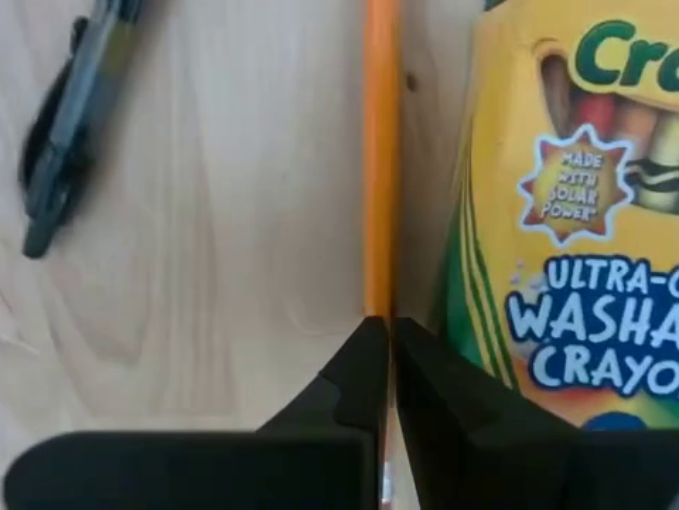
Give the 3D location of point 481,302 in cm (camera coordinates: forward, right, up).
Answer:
(9.0, 2.8, -0.9)

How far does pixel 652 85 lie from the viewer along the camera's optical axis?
0.077 meters

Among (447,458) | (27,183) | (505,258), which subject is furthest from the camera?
(27,183)

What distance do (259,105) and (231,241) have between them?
33 mm

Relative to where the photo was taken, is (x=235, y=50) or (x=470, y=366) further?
(x=235, y=50)

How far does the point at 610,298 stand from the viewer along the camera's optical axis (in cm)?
8.6

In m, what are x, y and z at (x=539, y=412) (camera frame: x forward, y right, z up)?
(0.062, 0.027, -0.022)

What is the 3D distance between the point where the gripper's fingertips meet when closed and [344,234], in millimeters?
28

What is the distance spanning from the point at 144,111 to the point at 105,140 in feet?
0.039

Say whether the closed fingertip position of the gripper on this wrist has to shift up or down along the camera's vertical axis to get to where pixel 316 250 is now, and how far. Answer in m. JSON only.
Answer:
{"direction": "up", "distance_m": 0.021}

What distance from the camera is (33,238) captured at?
0.111 meters

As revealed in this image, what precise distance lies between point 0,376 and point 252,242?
7.9 centimetres

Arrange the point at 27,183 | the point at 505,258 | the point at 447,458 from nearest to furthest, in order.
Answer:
1. the point at 447,458
2. the point at 505,258
3. the point at 27,183

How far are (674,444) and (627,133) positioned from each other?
0.062 metres

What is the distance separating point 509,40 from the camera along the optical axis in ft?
0.262

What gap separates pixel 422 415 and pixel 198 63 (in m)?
0.088

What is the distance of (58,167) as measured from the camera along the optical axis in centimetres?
10.6

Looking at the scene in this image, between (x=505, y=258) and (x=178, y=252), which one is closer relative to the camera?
(x=505, y=258)

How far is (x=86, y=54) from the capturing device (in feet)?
0.332

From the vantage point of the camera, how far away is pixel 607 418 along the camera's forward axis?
0.301ft

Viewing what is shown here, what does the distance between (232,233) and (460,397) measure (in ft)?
0.228

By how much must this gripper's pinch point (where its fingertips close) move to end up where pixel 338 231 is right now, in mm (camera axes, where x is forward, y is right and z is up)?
(4, -13, 26)

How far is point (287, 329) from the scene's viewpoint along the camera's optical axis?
4.73 inches

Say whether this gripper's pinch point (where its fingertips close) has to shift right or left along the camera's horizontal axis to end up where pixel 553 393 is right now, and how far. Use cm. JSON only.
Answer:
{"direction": "right", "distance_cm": 3.1}

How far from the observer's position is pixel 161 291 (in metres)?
0.118

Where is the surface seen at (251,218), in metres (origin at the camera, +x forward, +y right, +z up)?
(0.113, -0.022, 0.009)

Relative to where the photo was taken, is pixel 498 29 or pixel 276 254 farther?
pixel 276 254
